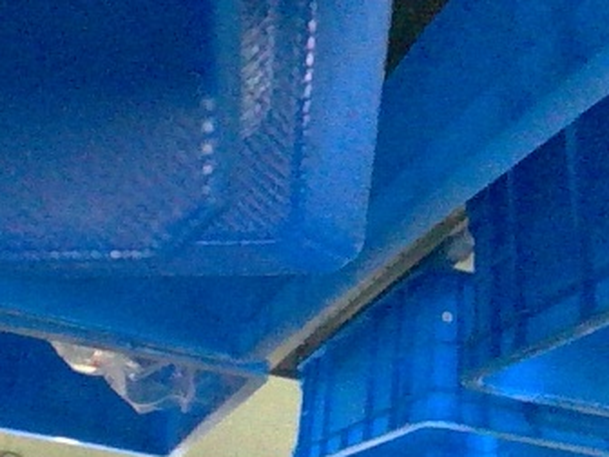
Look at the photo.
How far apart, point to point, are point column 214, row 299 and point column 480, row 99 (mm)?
Around 326 millimeters

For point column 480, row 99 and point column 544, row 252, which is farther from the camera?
Point column 544, row 252

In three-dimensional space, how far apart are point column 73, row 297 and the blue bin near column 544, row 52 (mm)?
Around 390 millimeters

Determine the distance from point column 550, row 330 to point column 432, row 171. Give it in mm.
Around 193 millimeters

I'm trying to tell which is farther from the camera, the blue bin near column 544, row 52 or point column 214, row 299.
Point column 214, row 299

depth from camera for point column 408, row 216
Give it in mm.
Around 351 millimeters

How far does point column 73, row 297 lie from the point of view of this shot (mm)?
Around 544 millimeters

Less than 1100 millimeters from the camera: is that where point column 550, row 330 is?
Yes

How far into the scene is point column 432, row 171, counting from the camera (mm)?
Around 336 millimeters

